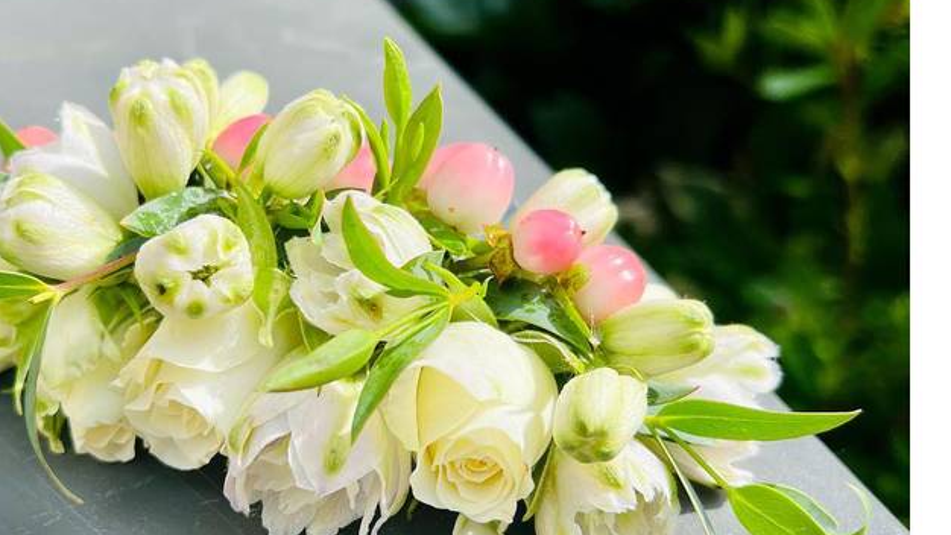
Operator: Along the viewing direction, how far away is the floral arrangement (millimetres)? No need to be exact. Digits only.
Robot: 270
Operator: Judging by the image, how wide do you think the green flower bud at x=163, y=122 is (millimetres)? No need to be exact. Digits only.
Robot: 15
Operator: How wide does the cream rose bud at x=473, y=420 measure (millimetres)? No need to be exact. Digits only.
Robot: 28
